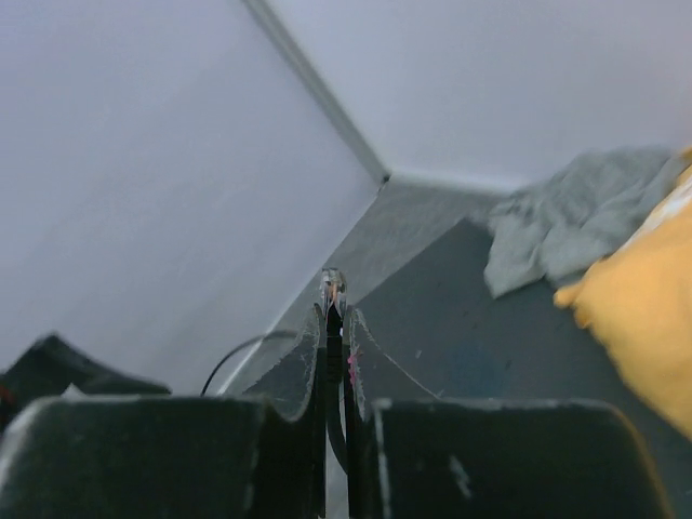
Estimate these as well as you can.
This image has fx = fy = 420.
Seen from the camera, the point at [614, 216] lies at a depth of forty-five centimetres.
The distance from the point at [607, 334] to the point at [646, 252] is eight centimetres.
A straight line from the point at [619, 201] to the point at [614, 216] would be two centimetres long.
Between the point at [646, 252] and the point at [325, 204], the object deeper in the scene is the point at [325, 204].
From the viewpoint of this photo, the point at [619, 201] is forty-six centimetres away.
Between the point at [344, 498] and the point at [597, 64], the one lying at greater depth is the point at [597, 64].
